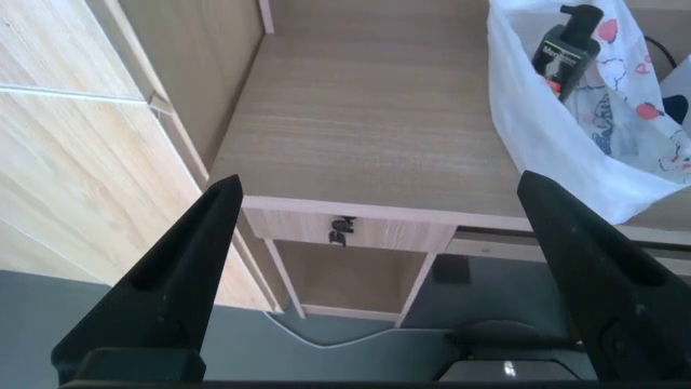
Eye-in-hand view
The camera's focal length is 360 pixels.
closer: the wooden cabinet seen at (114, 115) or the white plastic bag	The wooden cabinet
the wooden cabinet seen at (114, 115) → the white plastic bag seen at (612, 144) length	60.9 cm
